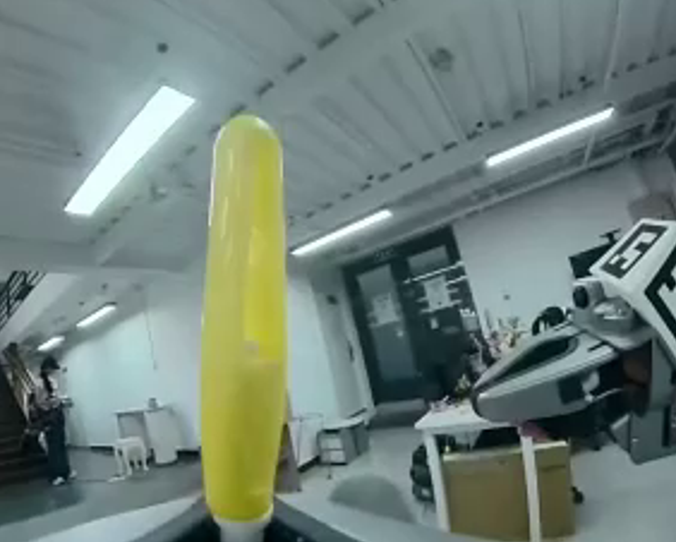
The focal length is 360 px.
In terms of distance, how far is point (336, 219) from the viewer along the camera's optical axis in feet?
14.184

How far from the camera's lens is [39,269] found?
9.024 feet

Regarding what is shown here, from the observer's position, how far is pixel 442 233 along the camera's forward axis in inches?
224.55

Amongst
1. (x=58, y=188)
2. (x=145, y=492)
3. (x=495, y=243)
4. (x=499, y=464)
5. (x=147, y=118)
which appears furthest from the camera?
(x=495, y=243)

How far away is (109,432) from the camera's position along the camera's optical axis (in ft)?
15.343

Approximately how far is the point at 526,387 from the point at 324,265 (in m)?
5.666

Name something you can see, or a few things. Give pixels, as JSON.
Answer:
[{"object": "yellow brush handle", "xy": [243, 317]}]

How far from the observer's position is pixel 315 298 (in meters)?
5.296

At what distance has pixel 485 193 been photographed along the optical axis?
5006mm

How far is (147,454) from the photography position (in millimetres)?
3779

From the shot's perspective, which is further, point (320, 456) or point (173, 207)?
point (320, 456)

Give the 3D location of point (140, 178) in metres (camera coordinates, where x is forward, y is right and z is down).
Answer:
(2.597, -1.532, -0.794)

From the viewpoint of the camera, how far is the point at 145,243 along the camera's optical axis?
3661 mm

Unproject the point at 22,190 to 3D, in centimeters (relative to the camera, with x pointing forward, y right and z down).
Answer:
(207.9, -232.5, -71.9)

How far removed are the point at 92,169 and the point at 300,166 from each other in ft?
6.346

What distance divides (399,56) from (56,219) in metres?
3.033

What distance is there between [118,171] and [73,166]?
0.727 metres

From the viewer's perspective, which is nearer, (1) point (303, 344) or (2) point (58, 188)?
(2) point (58, 188)
